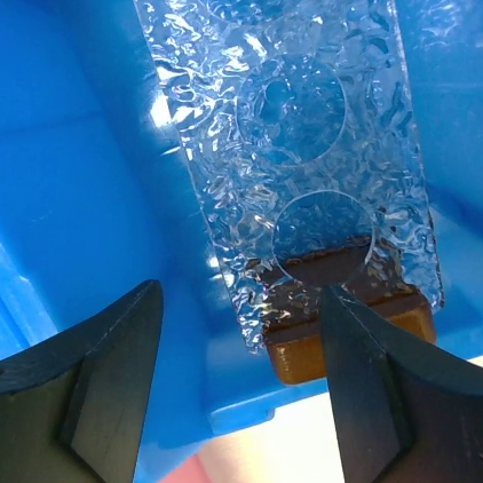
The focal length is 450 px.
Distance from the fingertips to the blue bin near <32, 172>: 77 mm.
